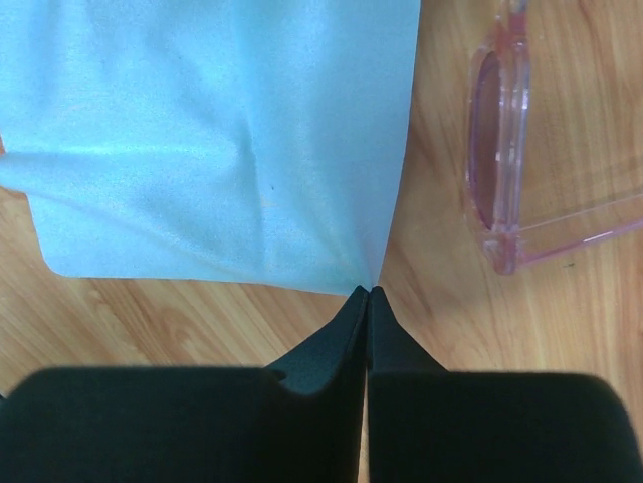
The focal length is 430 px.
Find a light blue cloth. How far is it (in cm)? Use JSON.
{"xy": [202, 116], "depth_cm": 13.1}
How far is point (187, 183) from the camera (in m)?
0.137
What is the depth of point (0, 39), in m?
0.118
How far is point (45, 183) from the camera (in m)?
0.132
